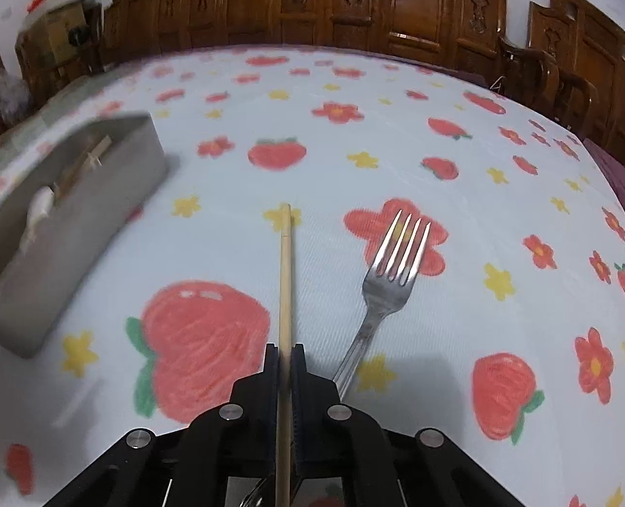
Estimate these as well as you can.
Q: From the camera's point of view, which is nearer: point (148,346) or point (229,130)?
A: point (148,346)
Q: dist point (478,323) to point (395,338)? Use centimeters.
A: 5.3
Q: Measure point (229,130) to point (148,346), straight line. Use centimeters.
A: 22.3
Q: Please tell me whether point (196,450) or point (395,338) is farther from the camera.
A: point (395,338)
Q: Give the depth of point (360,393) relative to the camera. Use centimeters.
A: 12.4
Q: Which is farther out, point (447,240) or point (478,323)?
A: point (447,240)
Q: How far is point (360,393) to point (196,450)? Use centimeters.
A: 8.7
